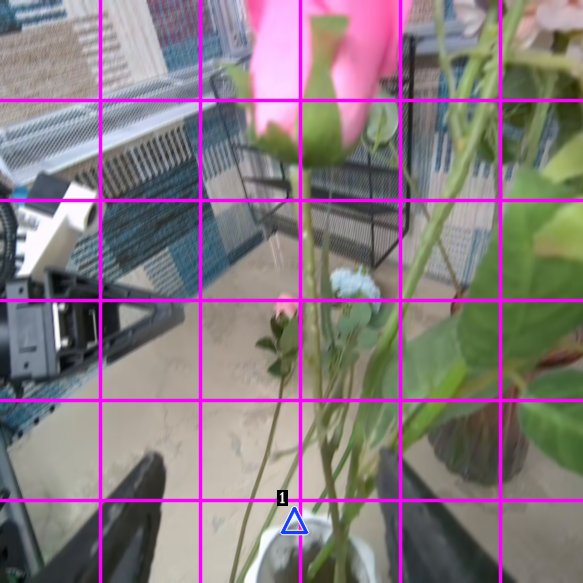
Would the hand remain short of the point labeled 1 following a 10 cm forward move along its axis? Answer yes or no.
no
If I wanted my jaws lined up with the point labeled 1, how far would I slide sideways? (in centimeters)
right 1.2 cm
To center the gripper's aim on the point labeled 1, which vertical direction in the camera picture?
down
